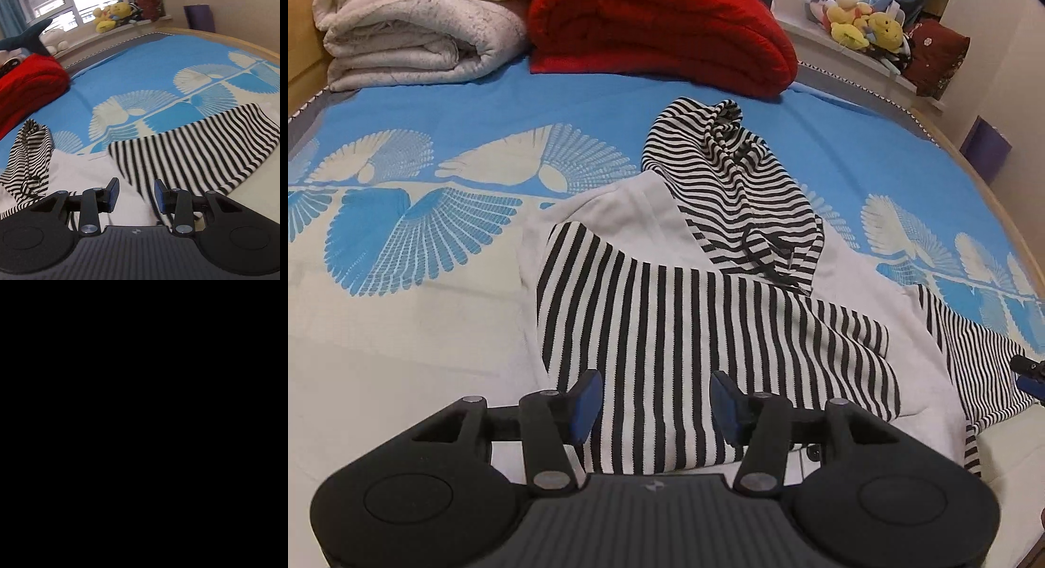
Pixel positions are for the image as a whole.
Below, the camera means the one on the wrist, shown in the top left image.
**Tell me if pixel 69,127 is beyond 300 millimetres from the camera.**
Yes.

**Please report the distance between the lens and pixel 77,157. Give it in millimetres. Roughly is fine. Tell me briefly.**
Maybe 362 millimetres.

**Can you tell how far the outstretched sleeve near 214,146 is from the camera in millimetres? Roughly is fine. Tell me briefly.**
Maybe 290 millimetres.

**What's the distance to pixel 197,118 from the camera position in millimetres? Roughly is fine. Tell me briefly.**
360 millimetres from the camera.

